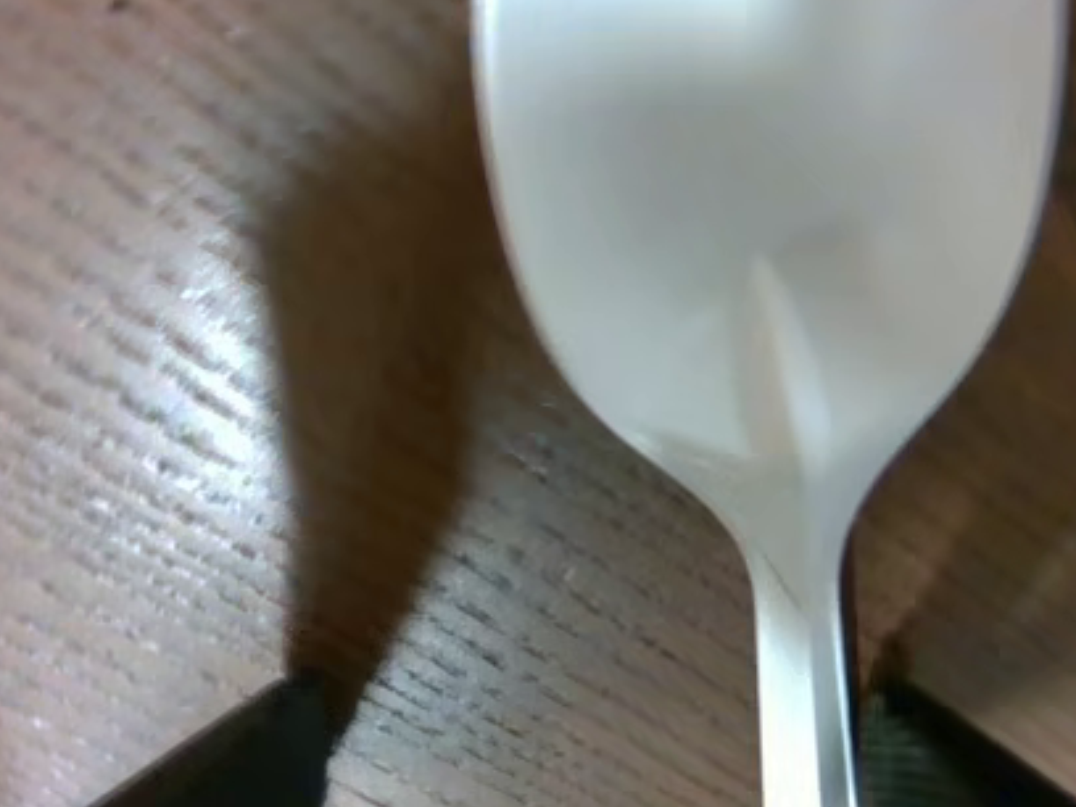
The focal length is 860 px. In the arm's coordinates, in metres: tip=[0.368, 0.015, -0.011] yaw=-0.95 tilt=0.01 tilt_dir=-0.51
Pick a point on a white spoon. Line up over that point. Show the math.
White spoon: pixel (768, 109)
Spot straight below the gripper: (575, 718)
Gap right in the picture ≈ 0.014 m
Gap up in the picture ≈ 0.066 m
Picture right, in the arm's axes = (cos(yaw), sin(yaw)) = (cos(-0.95), sin(-0.95)) = (0.582, -0.813)
Picture up, in the arm's axes = (-sin(yaw), cos(yaw)) = (0.813, 0.582)
Move = gap right × picture right + gap up × picture up = 0.014 × (0.582, -0.813) + 0.066 × (0.813, 0.582) = (0.062, 0.027) m
Goal = tip + move = (0.368, 0.015) + (0.062, 0.027) = (0.430, 0.042) m
Length of the move = √(0.062² + 0.027²) = 0.068 m
Lined up already (within 0.02 m)? 0.068 ≥ 0.02, so no
